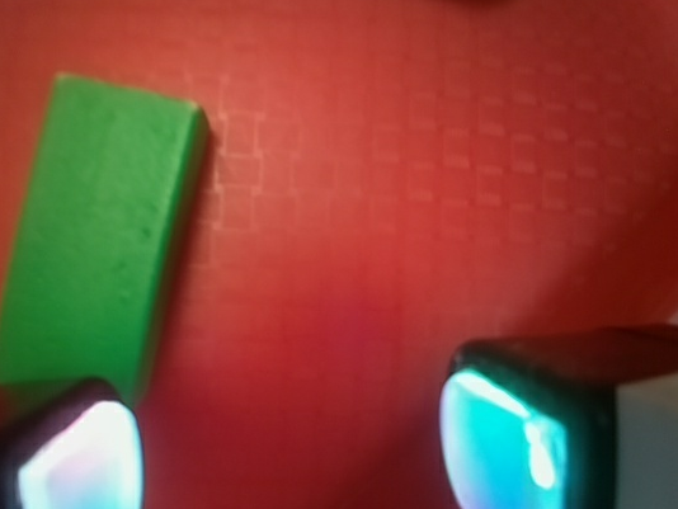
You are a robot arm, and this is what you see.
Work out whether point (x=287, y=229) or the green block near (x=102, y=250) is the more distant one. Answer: Point (x=287, y=229)
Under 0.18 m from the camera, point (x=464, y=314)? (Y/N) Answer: Y
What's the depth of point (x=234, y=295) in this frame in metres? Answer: 0.090 m
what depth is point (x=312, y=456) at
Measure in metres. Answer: 0.091 m
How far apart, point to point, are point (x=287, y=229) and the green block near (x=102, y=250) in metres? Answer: 0.038 m
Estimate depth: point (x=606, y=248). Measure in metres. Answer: 0.102 m
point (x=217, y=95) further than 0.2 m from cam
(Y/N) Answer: N
